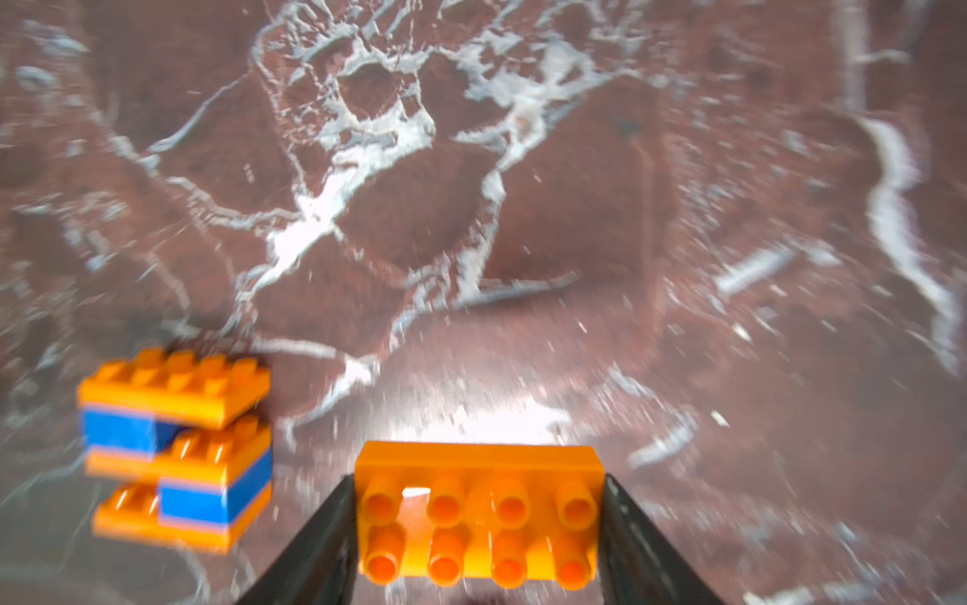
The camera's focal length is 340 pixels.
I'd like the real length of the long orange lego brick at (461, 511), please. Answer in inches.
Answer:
Probably 2.3in.
